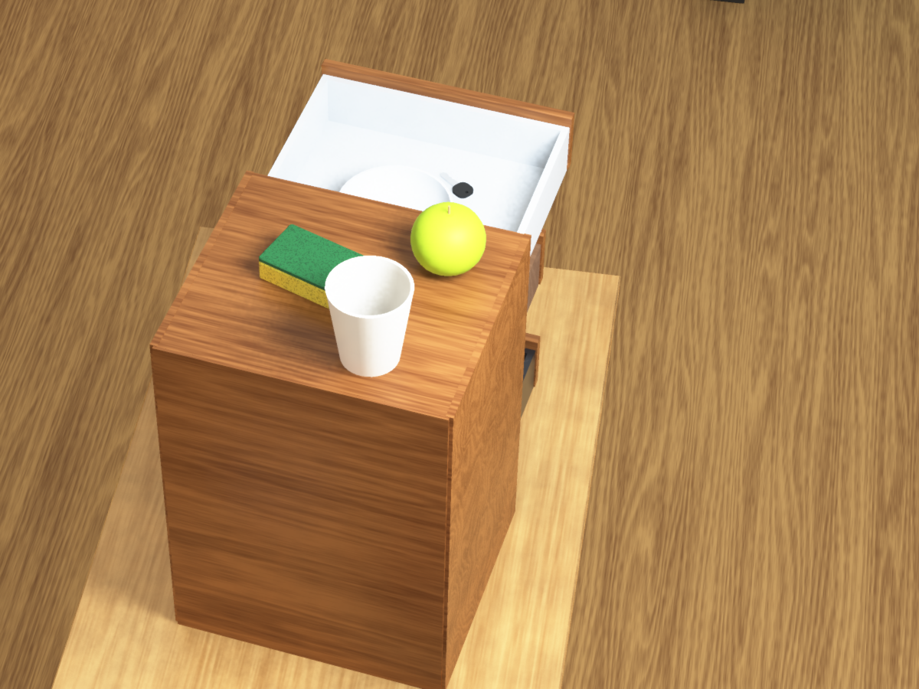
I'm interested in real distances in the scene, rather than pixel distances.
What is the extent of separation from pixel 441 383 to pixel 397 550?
230 millimetres

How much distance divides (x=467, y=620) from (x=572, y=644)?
98.9 centimetres

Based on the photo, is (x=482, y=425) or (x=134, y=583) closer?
(x=482, y=425)

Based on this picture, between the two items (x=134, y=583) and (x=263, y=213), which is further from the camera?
(x=134, y=583)

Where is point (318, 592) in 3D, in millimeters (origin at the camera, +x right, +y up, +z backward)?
(-157, -276, -2783)

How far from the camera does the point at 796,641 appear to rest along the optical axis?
12.666ft

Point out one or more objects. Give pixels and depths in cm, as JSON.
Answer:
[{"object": "sponge", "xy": [302, 262], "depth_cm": 262.7}]

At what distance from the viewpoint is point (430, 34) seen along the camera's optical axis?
487.9 cm

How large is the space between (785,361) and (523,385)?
1.392 m

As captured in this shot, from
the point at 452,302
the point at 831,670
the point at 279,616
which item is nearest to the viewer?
the point at 452,302

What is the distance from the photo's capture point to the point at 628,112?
4.729 m

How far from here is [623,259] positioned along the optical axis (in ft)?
14.594

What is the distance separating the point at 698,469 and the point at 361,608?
141.7 centimetres

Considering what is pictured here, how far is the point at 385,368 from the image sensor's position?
8.377 ft

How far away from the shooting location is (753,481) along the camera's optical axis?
13.414 feet

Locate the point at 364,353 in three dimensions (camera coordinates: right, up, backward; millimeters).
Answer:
(-96, -9, -2525)

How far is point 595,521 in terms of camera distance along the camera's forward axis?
4.021 metres

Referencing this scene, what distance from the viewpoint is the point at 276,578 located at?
278.8 cm
